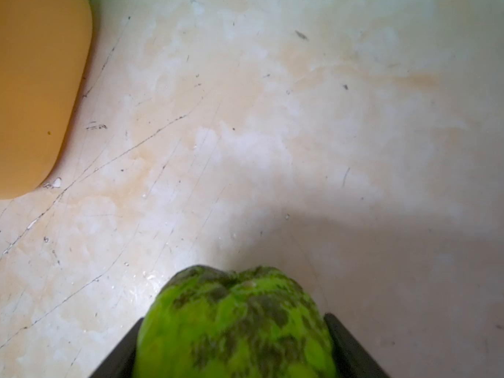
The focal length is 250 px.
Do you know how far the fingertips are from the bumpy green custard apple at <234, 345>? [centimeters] The fingertips are 3.6 centimeters from the bumpy green custard apple at <234, 345>.
